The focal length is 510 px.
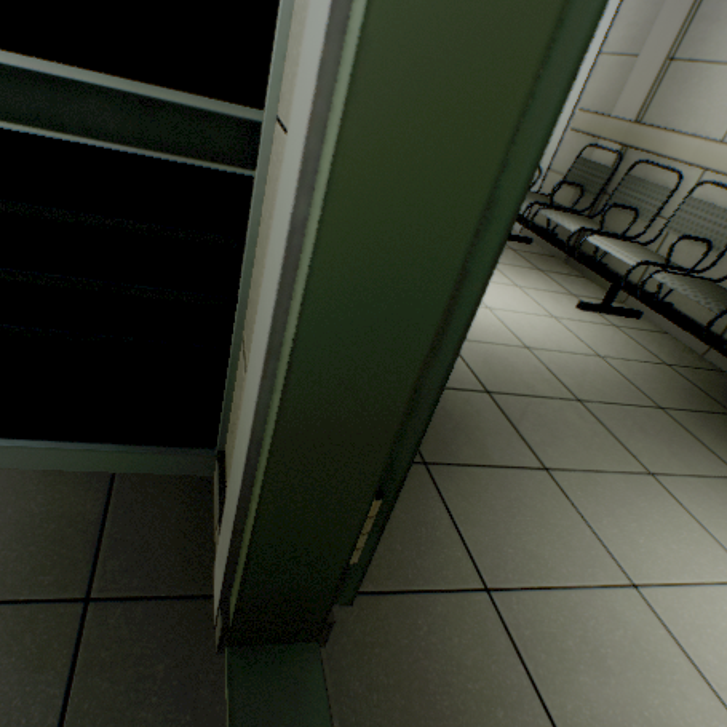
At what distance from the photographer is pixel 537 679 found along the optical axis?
3.92 feet

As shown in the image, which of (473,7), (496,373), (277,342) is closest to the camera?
(473,7)

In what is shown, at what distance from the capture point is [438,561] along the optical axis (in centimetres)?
142

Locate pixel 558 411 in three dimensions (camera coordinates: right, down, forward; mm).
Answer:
(871, 225, 2389)

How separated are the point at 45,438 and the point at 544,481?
163 centimetres

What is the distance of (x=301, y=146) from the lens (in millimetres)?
622

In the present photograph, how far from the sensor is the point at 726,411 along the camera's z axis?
2.90m

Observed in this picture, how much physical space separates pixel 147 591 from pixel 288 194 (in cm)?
94

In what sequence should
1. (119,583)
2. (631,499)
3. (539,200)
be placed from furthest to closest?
(539,200) → (631,499) → (119,583)

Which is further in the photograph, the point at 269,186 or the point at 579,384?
the point at 579,384

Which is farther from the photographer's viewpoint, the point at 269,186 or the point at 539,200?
the point at 539,200

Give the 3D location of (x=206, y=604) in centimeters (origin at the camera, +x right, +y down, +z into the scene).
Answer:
(-36, 55, 111)

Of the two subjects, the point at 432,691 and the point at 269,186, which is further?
the point at 432,691

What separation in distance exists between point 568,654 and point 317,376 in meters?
1.07

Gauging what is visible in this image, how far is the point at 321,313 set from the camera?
662 mm

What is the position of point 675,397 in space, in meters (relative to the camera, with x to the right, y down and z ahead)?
(1.65, 0.19, 2.89)

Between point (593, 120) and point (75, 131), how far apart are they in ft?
16.1

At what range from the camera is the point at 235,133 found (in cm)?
103

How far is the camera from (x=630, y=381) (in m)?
2.92

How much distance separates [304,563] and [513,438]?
1.36 meters

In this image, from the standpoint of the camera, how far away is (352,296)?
66 centimetres

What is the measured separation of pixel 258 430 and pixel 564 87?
2.05ft

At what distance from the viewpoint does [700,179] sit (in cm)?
383
